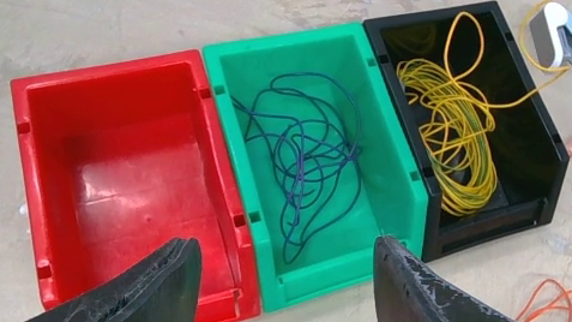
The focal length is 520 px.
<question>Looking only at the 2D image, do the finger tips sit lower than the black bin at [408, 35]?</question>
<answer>yes</answer>
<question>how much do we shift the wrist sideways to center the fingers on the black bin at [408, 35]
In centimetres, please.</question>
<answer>right 8.4</answer>
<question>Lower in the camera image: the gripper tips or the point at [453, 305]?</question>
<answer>the point at [453, 305]</answer>
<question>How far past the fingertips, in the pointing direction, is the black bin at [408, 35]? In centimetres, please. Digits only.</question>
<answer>26.6</answer>
